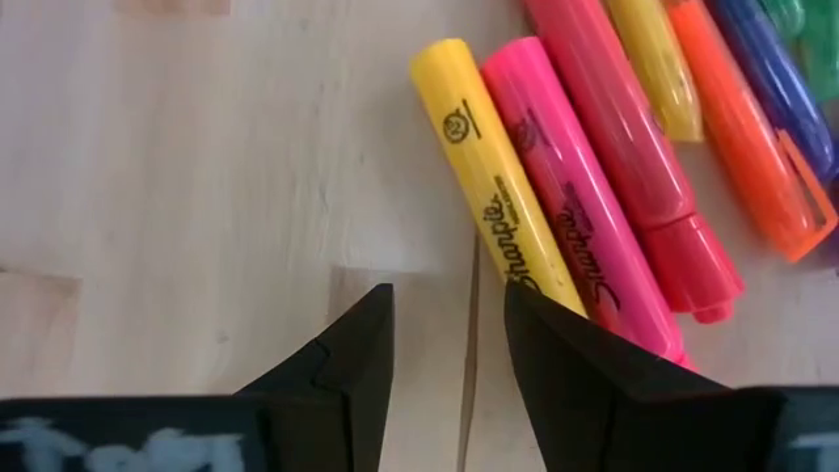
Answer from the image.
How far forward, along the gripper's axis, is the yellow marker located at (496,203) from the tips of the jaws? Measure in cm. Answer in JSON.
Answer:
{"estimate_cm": 1.2}
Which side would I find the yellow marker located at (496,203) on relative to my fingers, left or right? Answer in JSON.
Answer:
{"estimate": "right"}
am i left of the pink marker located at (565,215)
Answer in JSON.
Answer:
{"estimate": true}
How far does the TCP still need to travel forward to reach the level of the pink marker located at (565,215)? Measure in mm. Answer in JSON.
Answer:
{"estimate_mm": 11}
